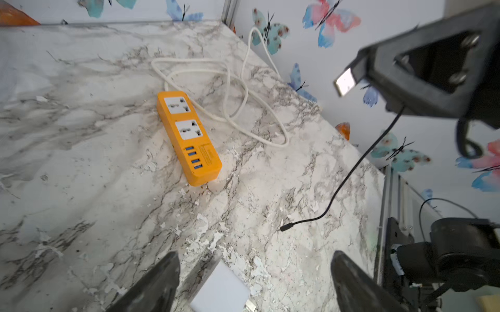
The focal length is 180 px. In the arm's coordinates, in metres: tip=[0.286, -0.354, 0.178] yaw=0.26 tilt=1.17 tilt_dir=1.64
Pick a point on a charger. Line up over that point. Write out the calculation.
Charger: pixel (222, 289)
Going straight down, the gripper lands at: (197, 283)
Offset right in the image ≈ 0.023 m
Offset up in the image ≈ -0.006 m
Image right, in the arm's axes = (cos(yaw), sin(yaw)) = (cos(0.26), sin(0.26)) = (0.966, 0.257)
Image up, in the arm's axes = (-sin(yaw), cos(yaw)) = (-0.257, 0.966)
Move = offset right * image right + offset up * image up = 0.023 * (0.966, 0.257) + (-0.006) * (-0.257, 0.966) = (0.024, 0.000) m
Target = tip + move = (0.286, -0.354) + (0.024, 0.000) = (0.310, -0.354) m
Distance to move = sqrt(0.024^2 + 0.000^2) = 0.024 m
Lined up already (within 0.02 m)? 0.024 >= 0.02, so no
